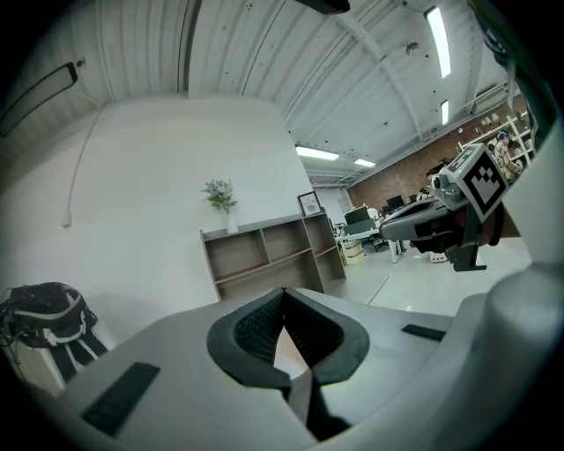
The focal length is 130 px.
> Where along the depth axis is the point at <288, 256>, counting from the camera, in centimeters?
Roughly 81.3 centimeters from the viewpoint.
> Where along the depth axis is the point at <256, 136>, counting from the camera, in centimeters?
Roughly 113.0 centimeters from the viewpoint.
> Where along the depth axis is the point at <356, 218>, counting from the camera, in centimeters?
Roughly 303.3 centimeters from the viewpoint.
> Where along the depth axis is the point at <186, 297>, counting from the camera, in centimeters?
Roughly 60.6 centimeters from the viewpoint.
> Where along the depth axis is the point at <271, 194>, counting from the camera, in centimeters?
Roughly 103.8 centimeters from the viewpoint.
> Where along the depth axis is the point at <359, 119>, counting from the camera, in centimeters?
Roughly 217.5 centimeters from the viewpoint.
